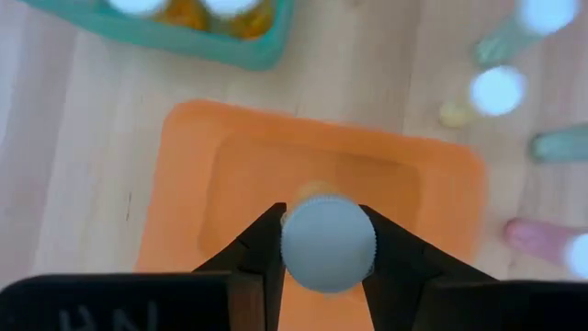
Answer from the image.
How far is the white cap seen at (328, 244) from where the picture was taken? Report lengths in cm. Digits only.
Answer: 7.7
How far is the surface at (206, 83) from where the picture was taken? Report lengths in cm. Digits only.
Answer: 24.4
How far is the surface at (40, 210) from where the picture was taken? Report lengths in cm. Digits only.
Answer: 25.2
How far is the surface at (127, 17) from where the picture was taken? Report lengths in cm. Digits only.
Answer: 18.1
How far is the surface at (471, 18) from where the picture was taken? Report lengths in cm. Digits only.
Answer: 22.9
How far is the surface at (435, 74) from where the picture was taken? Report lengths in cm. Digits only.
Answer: 22.9
